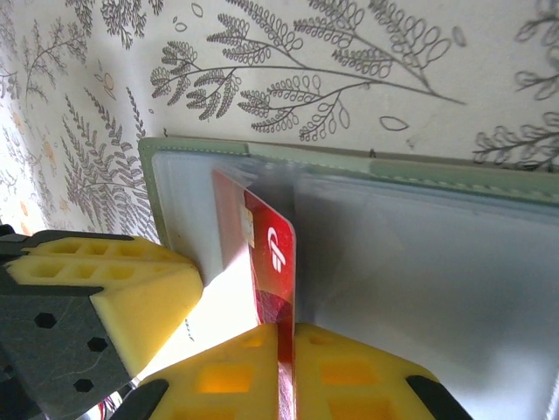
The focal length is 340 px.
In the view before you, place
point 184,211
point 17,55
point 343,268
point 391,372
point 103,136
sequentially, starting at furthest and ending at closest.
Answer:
1. point 17,55
2. point 103,136
3. point 184,211
4. point 343,268
5. point 391,372

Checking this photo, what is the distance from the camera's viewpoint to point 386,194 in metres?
0.081

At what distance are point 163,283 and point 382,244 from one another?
80 millimetres

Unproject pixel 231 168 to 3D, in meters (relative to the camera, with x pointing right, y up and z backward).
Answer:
(-0.017, 0.014, -0.113)

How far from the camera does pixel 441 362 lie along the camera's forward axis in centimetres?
8.8

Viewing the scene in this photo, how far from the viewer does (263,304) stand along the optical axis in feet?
0.345

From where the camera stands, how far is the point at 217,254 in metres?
0.132

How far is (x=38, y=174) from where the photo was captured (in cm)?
28.0

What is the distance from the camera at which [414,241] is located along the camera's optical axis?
0.081 meters

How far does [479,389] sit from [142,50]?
152 millimetres

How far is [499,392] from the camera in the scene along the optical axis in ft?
0.264

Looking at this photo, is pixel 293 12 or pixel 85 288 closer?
pixel 293 12

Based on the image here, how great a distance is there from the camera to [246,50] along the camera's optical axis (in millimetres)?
96

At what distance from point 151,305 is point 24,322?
37mm

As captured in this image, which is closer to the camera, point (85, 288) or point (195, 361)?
point (195, 361)

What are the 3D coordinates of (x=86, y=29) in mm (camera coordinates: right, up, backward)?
(-86, 80, -149)

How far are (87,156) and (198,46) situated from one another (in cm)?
12.7

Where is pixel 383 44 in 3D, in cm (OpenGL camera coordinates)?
(2.2, 3.5, -7.2)

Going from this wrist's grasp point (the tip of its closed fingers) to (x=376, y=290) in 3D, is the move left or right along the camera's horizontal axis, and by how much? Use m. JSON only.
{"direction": "right", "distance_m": 0.024}

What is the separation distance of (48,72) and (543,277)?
0.800 feet

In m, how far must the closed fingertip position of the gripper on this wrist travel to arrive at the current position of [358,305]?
0.023

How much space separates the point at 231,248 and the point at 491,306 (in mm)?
82

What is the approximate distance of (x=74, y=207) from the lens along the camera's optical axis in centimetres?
24.7

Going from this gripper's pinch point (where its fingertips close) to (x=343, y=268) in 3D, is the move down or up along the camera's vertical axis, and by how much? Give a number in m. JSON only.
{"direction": "up", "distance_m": 0.019}

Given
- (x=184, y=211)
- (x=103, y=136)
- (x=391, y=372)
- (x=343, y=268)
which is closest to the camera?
(x=391, y=372)

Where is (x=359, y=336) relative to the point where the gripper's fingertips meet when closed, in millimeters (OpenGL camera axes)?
(22, -3, -9)
